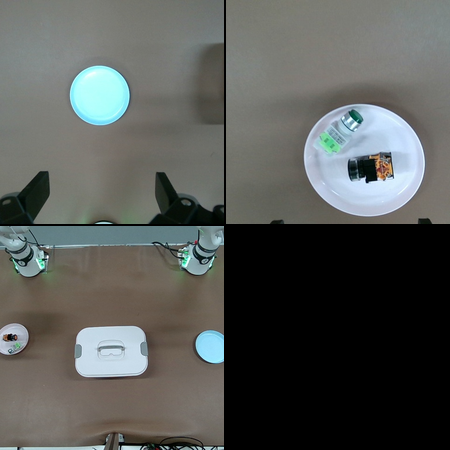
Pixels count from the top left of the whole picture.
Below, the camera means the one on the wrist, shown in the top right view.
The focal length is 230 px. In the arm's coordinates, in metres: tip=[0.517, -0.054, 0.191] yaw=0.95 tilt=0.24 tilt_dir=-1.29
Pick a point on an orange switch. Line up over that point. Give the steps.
Orange switch: pixel (371, 167)
Spot straight below the gripper: (376, 141)
Offset right in the picture ≈ -0.004 m
Offset up in the picture ≈ -0.030 m
Picture right, in the arm's axes = (cos(yaw), sin(yaw)) = (cos(0.95), sin(0.95)) = (0.582, 0.813)
Picture up, in the arm's axes = (-sin(yaw), cos(yaw)) = (-0.813, 0.582)
Move = offset right * picture right + offset up * picture up = -0.004 * (0.582, 0.813) + (-0.030) * (-0.813, 0.582) = (0.022, -0.021) m
Goal = tip + move = (0.517, -0.054) + (0.022, -0.021) = (0.539, -0.075) m
Distance to move = sqrt(0.022^2 + (-0.021)^2) = 0.030 m
Already lined up (within 0.02 m)? 0.030 >= 0.02, so no
